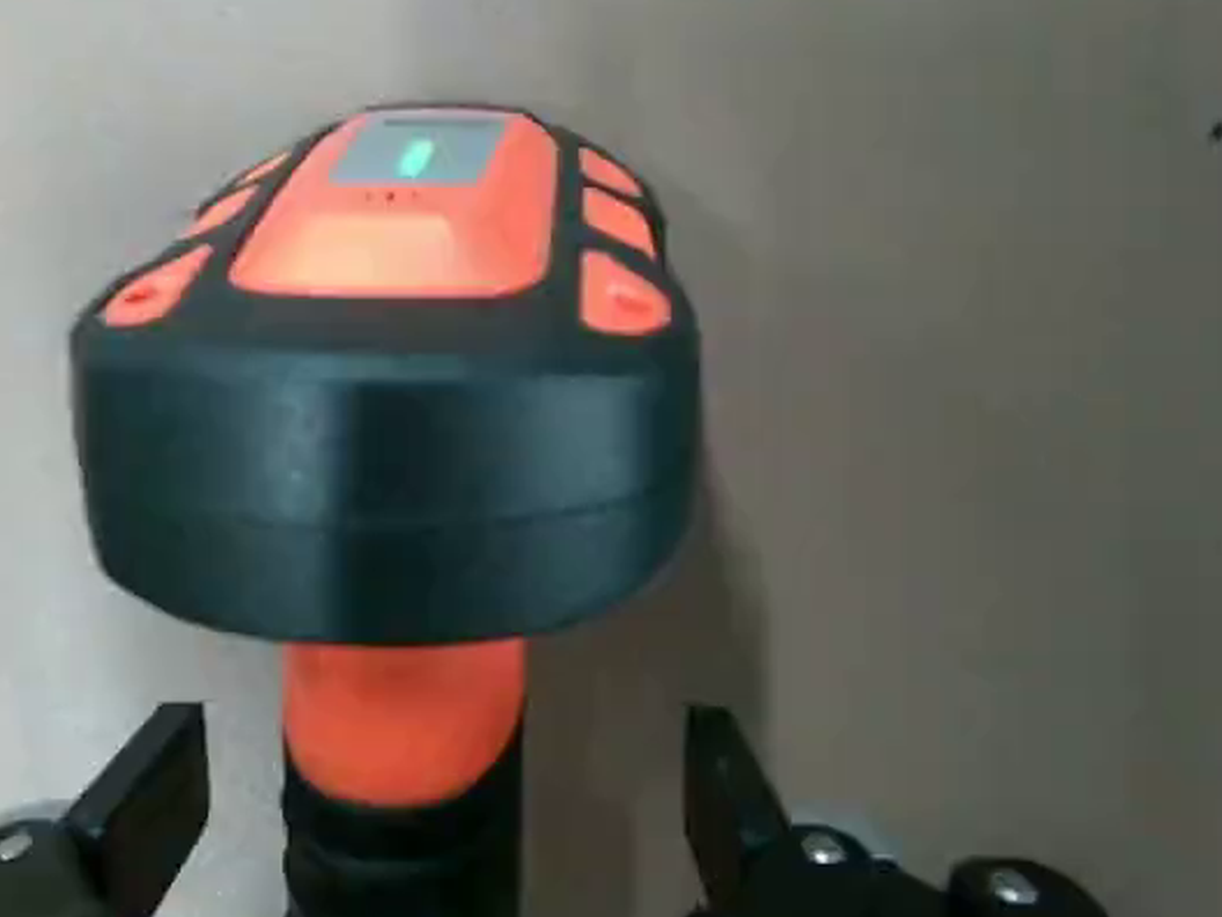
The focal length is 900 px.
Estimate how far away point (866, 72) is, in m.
0.164
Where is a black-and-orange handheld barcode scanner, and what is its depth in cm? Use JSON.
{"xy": [385, 415], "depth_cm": 8.1}
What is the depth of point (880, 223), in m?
0.167
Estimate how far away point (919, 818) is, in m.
0.181
